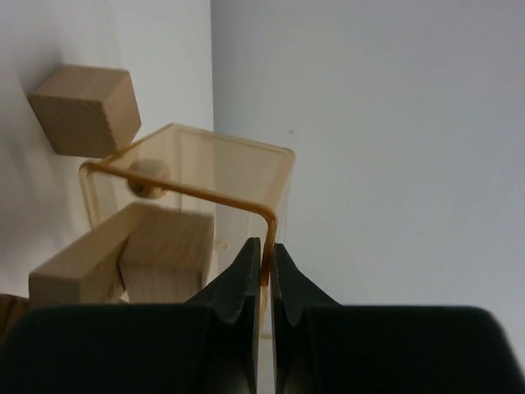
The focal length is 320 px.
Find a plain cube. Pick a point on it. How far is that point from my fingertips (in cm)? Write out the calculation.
Where the fingertips would meet: at (262, 248), depth: about 14.9 cm
Plain cube: at (84, 106), depth: about 13.0 cm
Forward = object depth - fingertip depth = 13.0 - 14.9 = -1.9 cm
Right of the fingertips: about -7.2 cm
Down from the fingertips: about -6.0 cm
Straight-line distance = sqrt(forward^2 + right^2 + down^2) = sqrt((-1.9)^2 + (-7.2)^2 + (-6.0)^2) = 9.6 cm
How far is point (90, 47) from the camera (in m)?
0.16
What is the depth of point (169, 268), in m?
0.12
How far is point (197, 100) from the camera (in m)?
0.39
